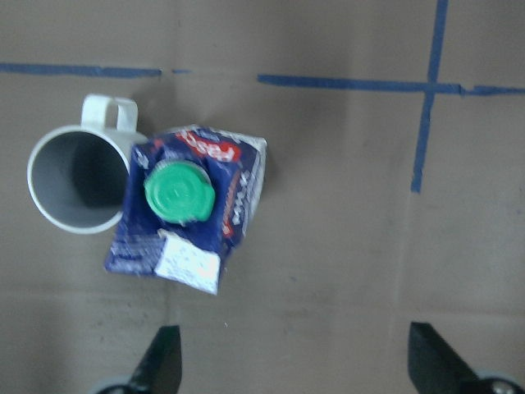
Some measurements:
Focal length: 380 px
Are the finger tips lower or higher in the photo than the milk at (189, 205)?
lower
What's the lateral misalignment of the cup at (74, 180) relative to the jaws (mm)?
left by 184 mm
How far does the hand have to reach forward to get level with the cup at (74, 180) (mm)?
about 188 mm
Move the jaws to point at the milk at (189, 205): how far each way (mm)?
left by 57 mm, up by 47 mm
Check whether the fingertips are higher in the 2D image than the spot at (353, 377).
yes
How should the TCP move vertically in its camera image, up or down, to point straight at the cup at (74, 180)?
up
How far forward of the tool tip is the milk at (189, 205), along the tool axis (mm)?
about 72 mm
